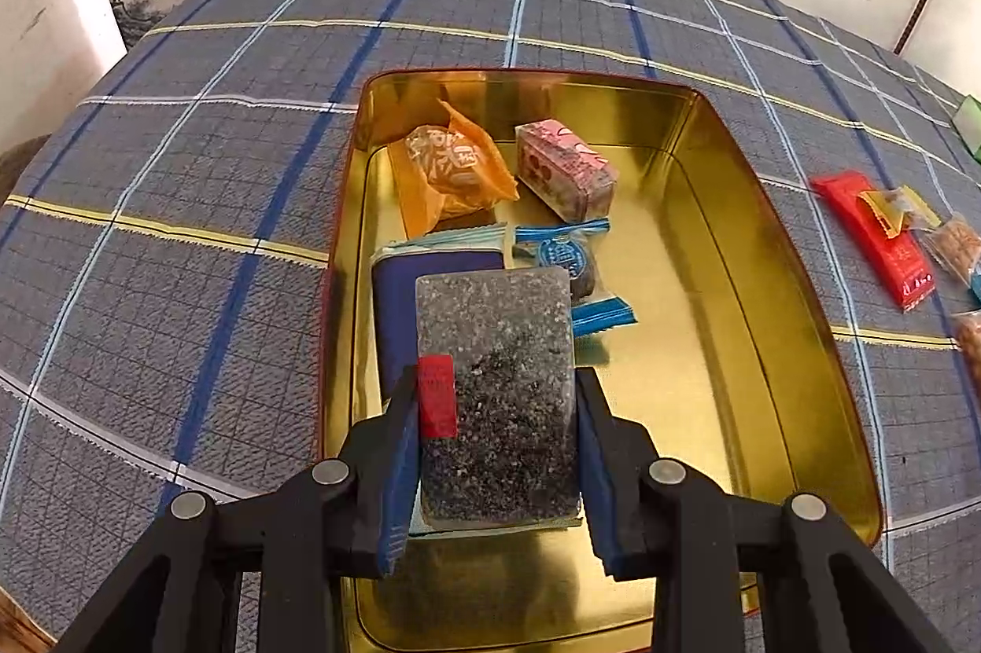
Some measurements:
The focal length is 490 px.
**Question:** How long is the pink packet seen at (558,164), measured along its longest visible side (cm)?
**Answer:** Somewhere around 5.8 cm.

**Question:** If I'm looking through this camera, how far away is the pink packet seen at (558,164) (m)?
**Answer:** Depth: 0.211 m.

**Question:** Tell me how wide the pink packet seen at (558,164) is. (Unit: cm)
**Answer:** Around 3.4 cm across.

